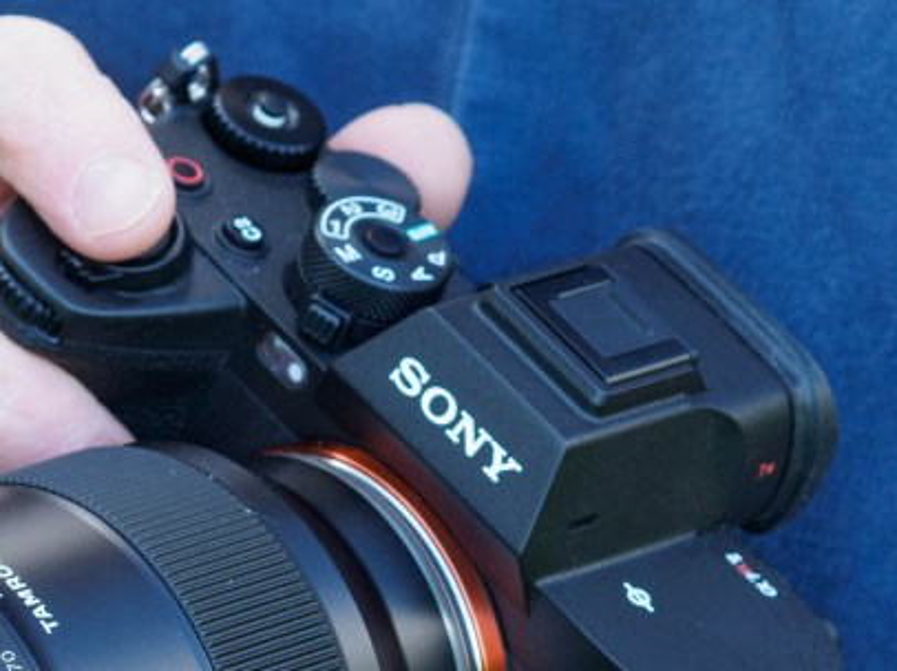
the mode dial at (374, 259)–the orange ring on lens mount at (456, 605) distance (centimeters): 5
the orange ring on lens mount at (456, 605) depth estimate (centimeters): 53
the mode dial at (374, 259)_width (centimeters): 2
